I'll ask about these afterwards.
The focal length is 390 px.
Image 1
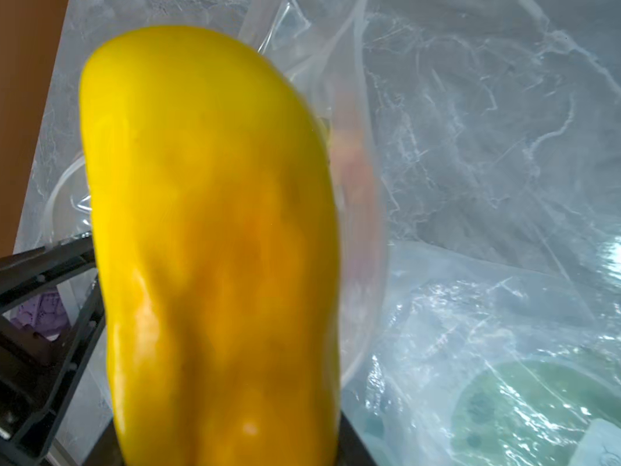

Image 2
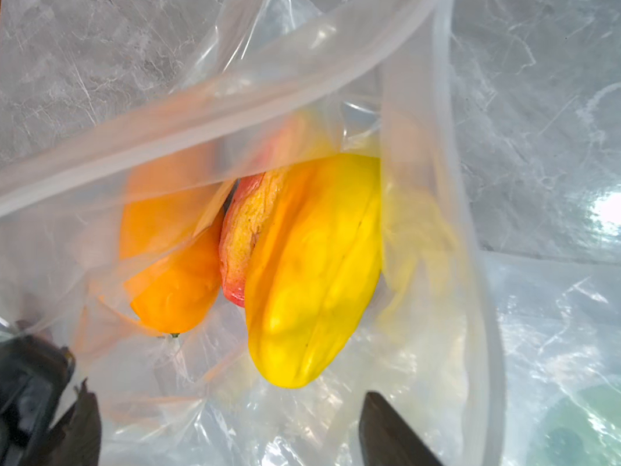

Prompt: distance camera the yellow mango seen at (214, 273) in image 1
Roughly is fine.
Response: about 0.06m

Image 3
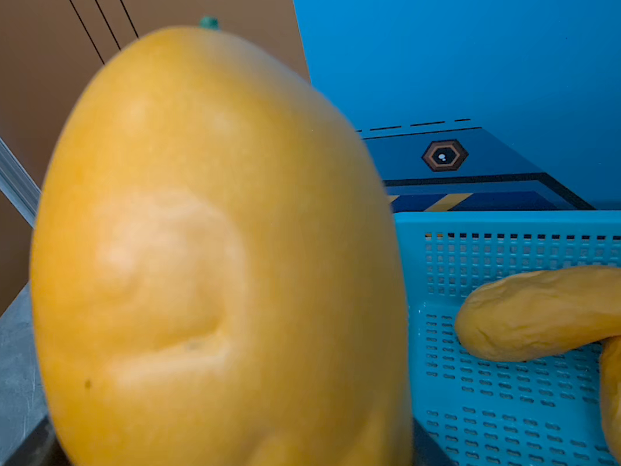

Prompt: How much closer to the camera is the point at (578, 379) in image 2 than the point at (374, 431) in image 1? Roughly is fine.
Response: 0.08m

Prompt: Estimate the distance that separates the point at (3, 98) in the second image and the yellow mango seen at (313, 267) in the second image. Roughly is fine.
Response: about 0.45m

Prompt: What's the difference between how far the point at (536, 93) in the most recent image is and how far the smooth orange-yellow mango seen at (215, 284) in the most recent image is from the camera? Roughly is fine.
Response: about 0.37m

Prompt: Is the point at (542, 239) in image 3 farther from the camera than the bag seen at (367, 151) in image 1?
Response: yes

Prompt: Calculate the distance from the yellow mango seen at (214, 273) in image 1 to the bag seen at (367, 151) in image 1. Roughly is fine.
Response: about 0.26m

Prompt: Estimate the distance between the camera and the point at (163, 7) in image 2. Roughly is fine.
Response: about 0.30m

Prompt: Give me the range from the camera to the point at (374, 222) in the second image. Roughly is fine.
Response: about 0.19m

